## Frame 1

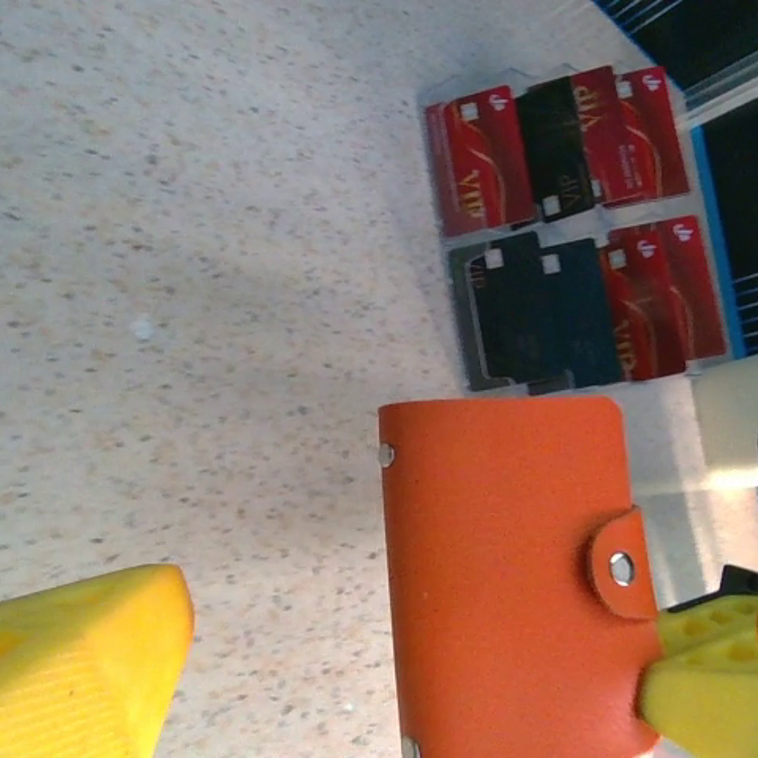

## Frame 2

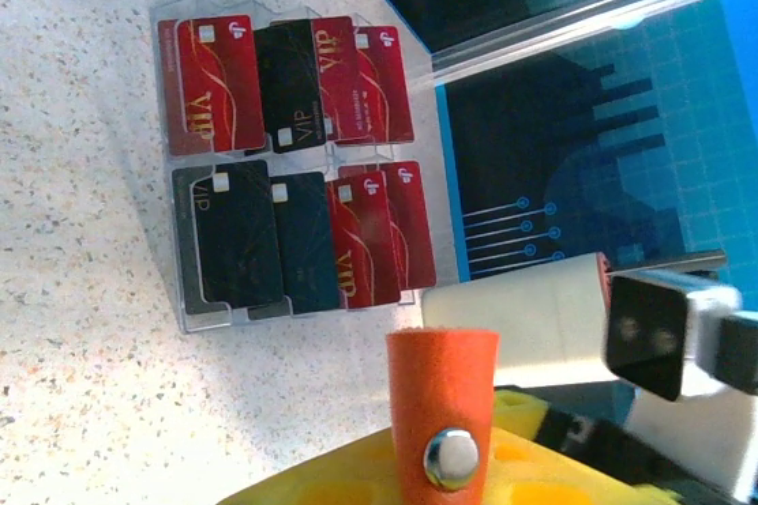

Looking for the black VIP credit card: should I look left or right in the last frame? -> left
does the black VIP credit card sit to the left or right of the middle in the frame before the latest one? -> right
